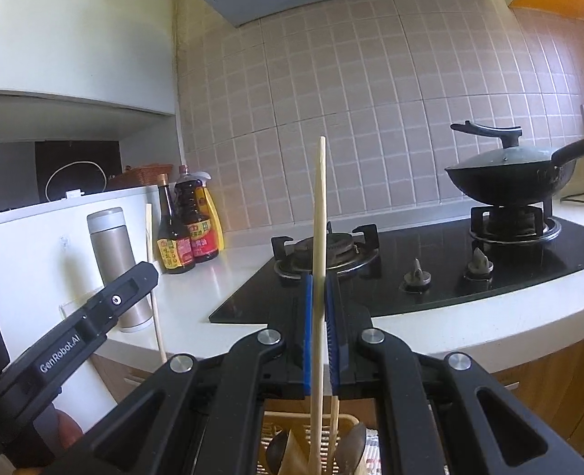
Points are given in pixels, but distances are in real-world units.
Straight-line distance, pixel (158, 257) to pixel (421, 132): 0.826 metres.
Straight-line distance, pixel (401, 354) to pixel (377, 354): 0.007 metres.
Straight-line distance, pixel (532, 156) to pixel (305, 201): 0.624 metres.
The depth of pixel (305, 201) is 0.835 metres.
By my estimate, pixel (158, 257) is 0.735 metres from the camera.
